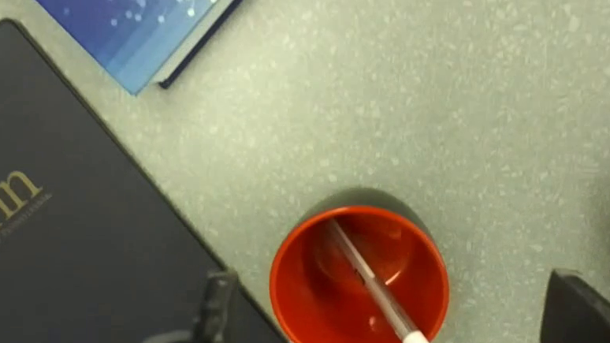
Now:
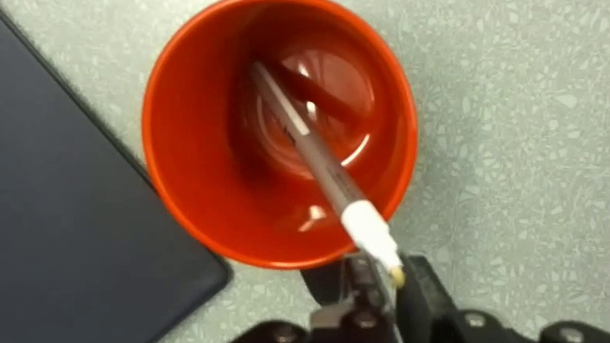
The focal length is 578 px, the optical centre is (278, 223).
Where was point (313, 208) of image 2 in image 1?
[371, 319]
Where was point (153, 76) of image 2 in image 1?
[283, 250]
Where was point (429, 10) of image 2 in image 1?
[446, 183]
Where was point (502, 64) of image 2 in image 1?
[494, 221]
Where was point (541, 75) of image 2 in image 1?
[520, 230]
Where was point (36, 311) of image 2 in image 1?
out of view
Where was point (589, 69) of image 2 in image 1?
[551, 229]
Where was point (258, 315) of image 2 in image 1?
out of view
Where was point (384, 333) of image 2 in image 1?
on the gripper
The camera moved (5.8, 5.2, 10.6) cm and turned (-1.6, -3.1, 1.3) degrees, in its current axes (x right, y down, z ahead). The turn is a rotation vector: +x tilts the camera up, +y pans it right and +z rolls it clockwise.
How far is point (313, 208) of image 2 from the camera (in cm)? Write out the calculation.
In image 1: (371, 319)
Lens distortion: small
With the camera's turn undone = (371, 319) rotated by (1.6, 3.1, -1.3) degrees = (405, 301)
Parallax in y = 301 - 208 = 93 px
Pixels from centre = 301 - 223 = 78 px
Depth = (focal length * move down - pixels from centre * move ahead) / parallax = (578 * 5.2 - 78 * 10.6) / 93 = (3005.6 - 826.8) / 93 = 2178.8 / 93 = 23.4 cm
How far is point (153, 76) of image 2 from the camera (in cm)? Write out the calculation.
In image 1: (283, 250)
Lens distortion: small
With the camera's turn undone = (283, 250) rotated by (1.6, 3.1, -1.3) degrees = (315, 233)
Parallax in x = 315 - 153 = 162 px
Pixels from centre = 315 - 278 = 37 px
Depth = (focal length * move right - pixels from centre * move ahead) / parallax = (578 * 5.8 - 37 * 10.6) / 162 = (3352.4 - 392.2) / 162 = 2960.2 / 162 = 18.3 cm
